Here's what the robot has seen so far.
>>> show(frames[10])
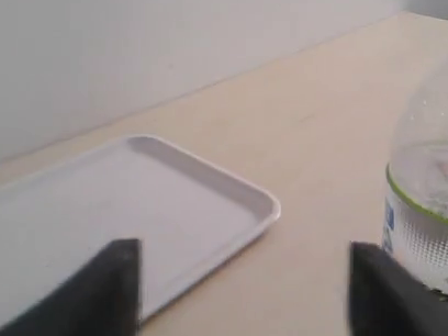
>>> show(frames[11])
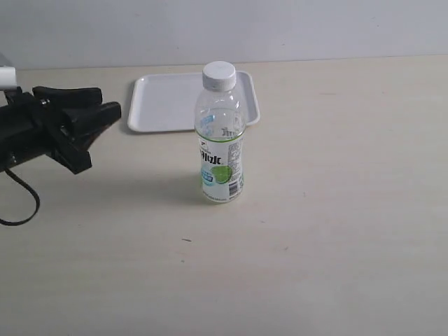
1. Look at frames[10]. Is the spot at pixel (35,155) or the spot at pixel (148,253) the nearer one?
the spot at pixel (148,253)
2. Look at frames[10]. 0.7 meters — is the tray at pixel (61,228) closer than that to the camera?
yes
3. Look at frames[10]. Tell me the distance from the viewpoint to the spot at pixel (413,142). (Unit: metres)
about 0.209 meters
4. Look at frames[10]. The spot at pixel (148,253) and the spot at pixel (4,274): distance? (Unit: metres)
about 0.096 meters
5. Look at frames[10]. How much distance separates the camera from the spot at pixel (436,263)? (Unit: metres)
about 0.214 meters
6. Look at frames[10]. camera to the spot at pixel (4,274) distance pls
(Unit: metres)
about 0.375 meters
